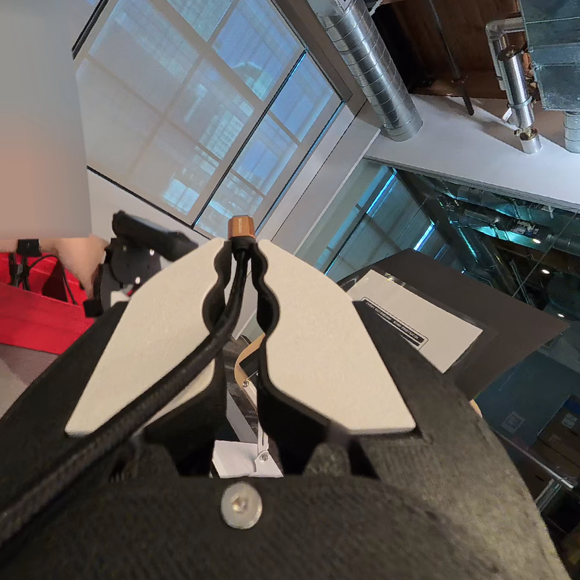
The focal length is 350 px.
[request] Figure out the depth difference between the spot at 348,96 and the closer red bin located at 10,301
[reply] 10.4 feet
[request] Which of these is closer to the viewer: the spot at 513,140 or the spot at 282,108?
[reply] the spot at 513,140
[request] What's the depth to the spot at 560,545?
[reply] 14.2 feet
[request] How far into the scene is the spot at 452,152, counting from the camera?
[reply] 10.3 feet
